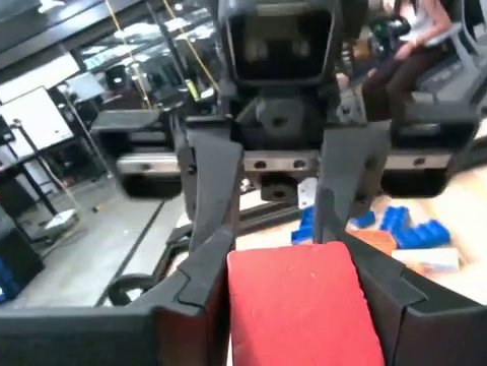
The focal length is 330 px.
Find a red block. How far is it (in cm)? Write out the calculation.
Position in the image: (298, 304)
Edge pixels: (231, 311), (366, 303)
Size in the image = √((366 − 231)² + (311 − 303)²) = 135 px
Real size ≈ 3.0 cm
Distance = focal length × real size / size in the image = 330 × 3.0 / 135 = 7.3 cm
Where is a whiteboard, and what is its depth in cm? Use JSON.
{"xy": [32, 108], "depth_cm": 382.5}
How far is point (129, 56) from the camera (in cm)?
438.0
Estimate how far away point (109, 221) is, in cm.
383.6
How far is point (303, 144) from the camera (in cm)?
17.2
